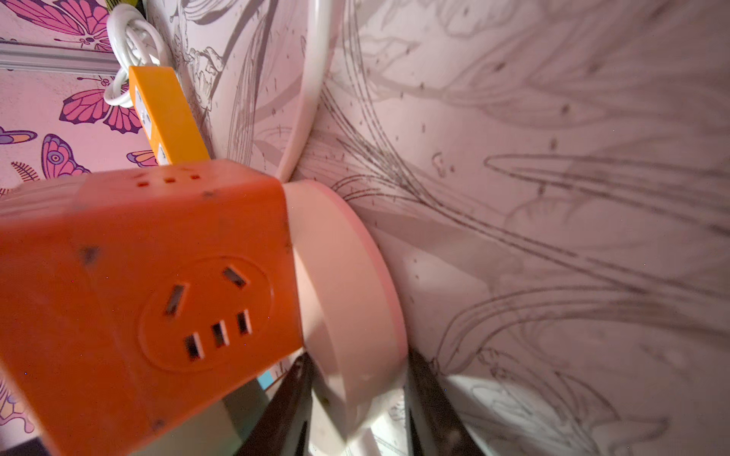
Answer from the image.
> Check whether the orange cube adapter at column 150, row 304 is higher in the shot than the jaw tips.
Yes
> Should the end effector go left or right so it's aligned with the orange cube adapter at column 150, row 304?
Left
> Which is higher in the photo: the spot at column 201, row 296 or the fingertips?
The spot at column 201, row 296
